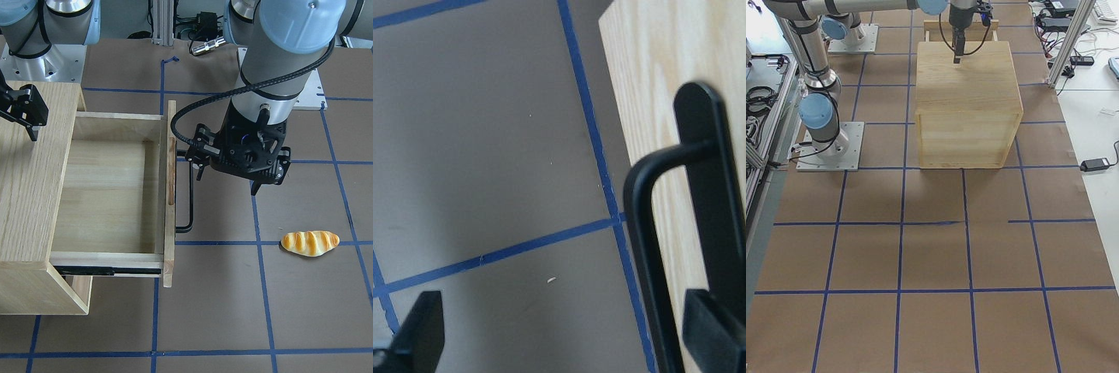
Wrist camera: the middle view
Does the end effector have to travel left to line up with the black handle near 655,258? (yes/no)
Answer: no
